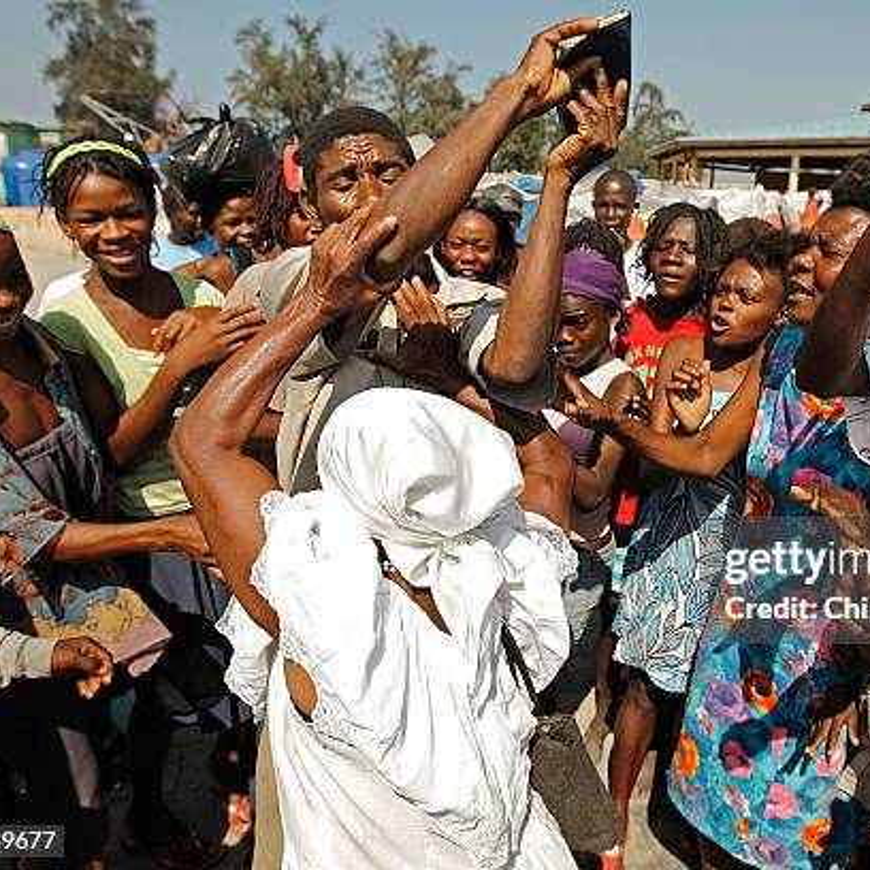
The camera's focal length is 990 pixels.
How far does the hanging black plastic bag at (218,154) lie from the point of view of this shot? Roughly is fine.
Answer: 116 in
